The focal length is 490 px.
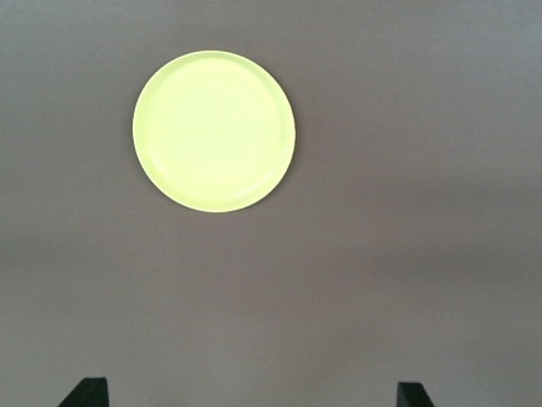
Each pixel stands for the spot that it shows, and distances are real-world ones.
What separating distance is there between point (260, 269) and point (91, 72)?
12.09 inches

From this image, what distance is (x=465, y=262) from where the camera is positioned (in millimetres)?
625

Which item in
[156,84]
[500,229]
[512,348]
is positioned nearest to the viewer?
[156,84]

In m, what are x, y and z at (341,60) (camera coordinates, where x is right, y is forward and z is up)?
(0.081, 0.557, 0.163)

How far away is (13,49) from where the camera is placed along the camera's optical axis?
55.4 cm

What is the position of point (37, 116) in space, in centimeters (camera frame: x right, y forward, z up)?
(-26.9, 57.4, 10.0)

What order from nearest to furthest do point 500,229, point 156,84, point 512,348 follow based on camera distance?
point 156,84 → point 500,229 → point 512,348

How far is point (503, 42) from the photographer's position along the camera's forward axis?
0.551 metres

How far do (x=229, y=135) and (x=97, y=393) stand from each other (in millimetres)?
456

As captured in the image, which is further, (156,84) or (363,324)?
(363,324)

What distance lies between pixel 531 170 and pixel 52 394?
2.303 feet

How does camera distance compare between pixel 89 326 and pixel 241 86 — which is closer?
pixel 241 86

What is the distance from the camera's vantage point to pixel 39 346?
2.157 ft

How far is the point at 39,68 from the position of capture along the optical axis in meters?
0.559

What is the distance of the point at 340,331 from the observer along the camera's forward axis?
2.142ft

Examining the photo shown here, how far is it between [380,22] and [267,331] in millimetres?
410

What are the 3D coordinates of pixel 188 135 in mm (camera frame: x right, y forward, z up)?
(-96, 578, 79)

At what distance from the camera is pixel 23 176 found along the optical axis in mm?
593

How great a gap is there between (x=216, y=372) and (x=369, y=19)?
0.490 meters

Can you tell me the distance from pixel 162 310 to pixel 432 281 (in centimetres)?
35.7

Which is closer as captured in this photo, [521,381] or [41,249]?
[41,249]

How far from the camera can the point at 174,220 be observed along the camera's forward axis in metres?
0.609

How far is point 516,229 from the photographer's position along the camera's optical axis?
0.613 meters
